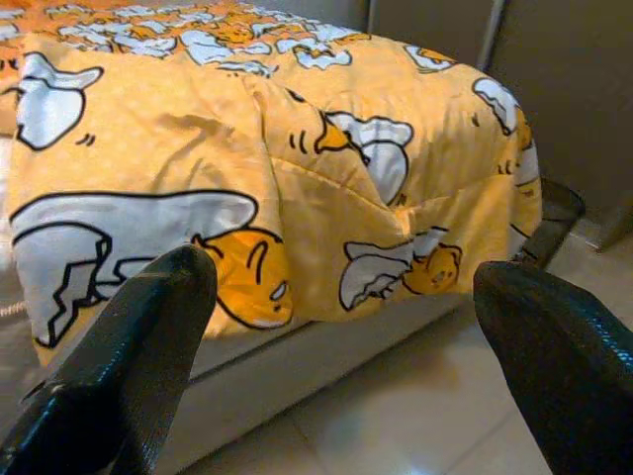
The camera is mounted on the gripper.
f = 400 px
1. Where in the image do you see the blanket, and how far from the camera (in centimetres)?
(x=298, y=197), 52 centimetres
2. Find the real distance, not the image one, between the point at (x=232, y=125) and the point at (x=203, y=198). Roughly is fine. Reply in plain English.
The estimated distance from the point at (x=203, y=198) to the point at (x=232, y=125) is 10 centimetres.
